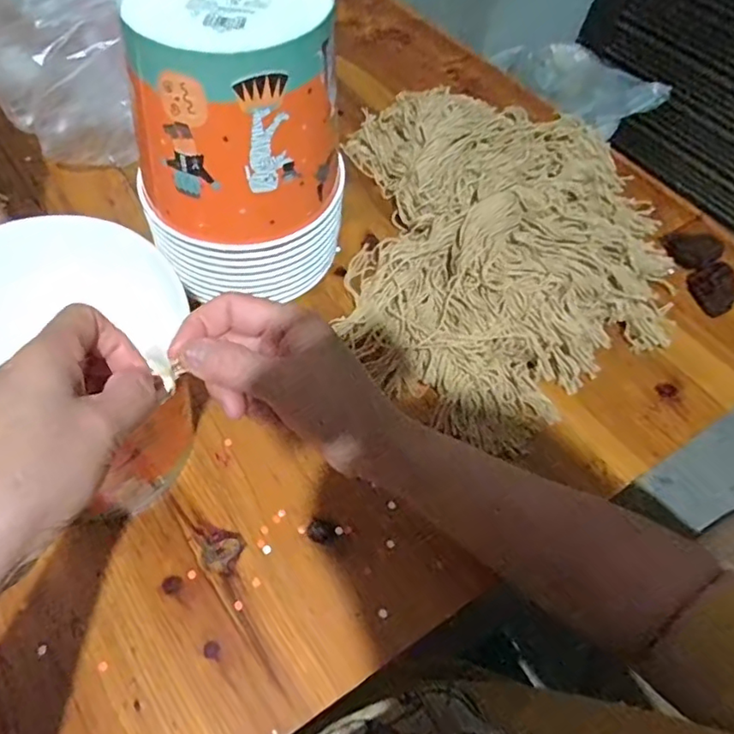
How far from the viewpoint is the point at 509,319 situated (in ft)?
1.409

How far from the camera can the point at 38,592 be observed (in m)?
0.332

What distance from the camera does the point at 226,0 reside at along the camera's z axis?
341mm

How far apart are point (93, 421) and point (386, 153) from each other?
17.21 inches

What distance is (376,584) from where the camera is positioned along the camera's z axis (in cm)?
36.4

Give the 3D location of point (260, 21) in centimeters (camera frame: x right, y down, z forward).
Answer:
(-6.5, -20.7, 32.9)

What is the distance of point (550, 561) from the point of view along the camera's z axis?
0.326 m

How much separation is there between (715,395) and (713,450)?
2.791ft

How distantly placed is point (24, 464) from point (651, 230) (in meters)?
0.554

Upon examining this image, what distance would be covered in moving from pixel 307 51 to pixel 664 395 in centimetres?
35.8

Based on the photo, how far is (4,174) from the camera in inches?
19.87

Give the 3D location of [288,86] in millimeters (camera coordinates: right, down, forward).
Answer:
(-48, -166, 326)

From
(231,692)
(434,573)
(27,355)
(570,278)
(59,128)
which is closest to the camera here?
(27,355)

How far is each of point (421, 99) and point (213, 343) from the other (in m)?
0.425

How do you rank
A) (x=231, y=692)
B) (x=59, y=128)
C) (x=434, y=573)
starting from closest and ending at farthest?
1. (x=231, y=692)
2. (x=434, y=573)
3. (x=59, y=128)

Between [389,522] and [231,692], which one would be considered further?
[389,522]

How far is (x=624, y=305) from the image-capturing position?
478 millimetres

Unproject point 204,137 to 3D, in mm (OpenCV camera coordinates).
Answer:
(-101, -140, 330)

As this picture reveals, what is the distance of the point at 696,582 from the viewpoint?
314 mm

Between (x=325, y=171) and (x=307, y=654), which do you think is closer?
(x=307, y=654)

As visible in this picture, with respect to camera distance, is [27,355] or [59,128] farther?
[59,128]

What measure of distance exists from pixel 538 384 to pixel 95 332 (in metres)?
0.322

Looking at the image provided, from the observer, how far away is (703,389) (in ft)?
1.527
